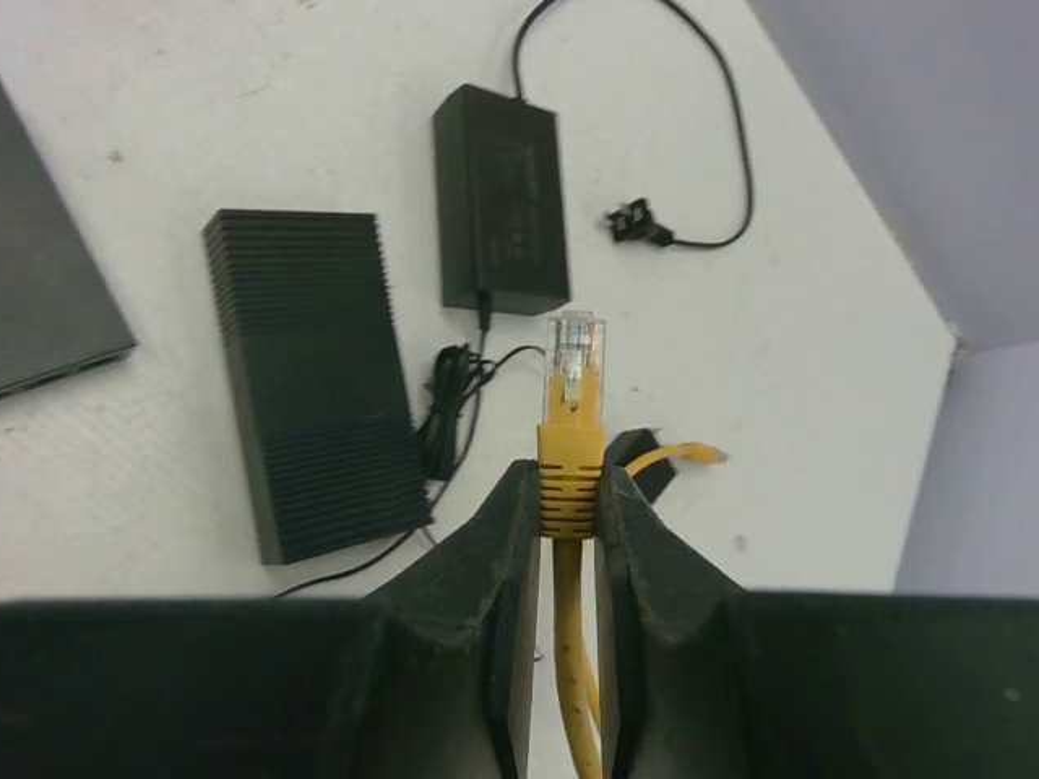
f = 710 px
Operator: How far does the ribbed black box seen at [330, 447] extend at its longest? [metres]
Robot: 0.137
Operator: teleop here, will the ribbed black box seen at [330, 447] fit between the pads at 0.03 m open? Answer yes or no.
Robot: no
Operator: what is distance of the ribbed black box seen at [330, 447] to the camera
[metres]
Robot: 0.280
